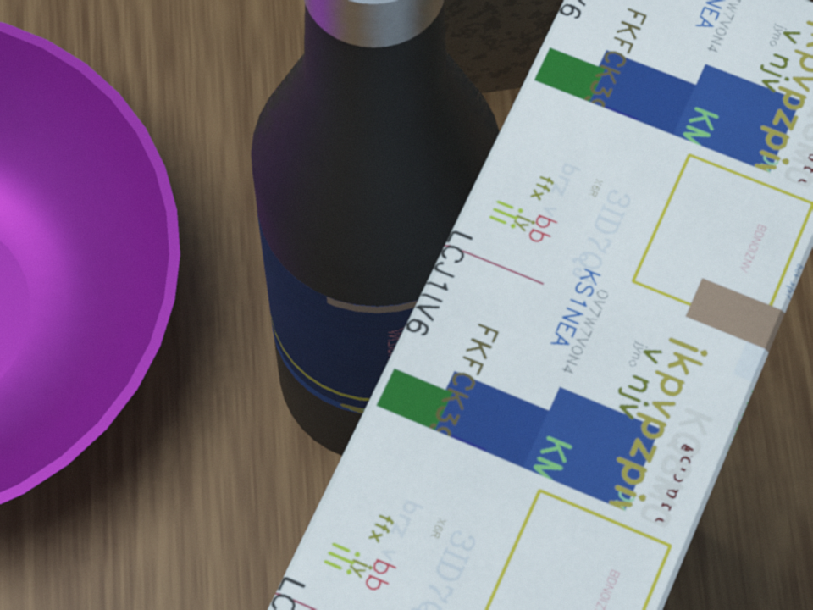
> What's the distance from my viewpoint to the spot at pixel <365, 363>, in cm?
The spot at pixel <365, 363> sits about 57.0 cm away.
> For this image, determine the depth of the spot at pixel <693, 544>. Give it in cm.
About 63.1 cm from the camera.
> Which has the larger distance to the camera, the spot at pixel <91, 284> or the spot at pixel <267, 272>?
The spot at pixel <91, 284> is farther.
> Say the depth of the spot at pixel <13, 204>. Give it in cm.
66.7 cm, roughly.
